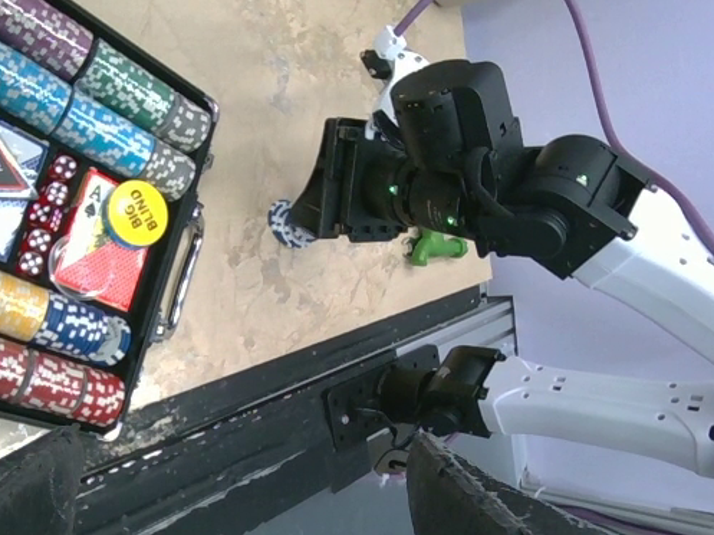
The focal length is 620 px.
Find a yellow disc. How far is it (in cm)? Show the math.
Location: (135, 217)
Opposite edges: (136, 180), (136, 248)
Span in the image = 248 − 180 = 68 px
True span ≈ 5.2 cm
Distance from the camera = focal length × true span / span in the image = 620 × 5.2 / 68 = 47.4 cm
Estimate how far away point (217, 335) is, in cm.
57.4
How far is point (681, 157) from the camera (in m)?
0.691
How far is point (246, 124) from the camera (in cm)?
58.9
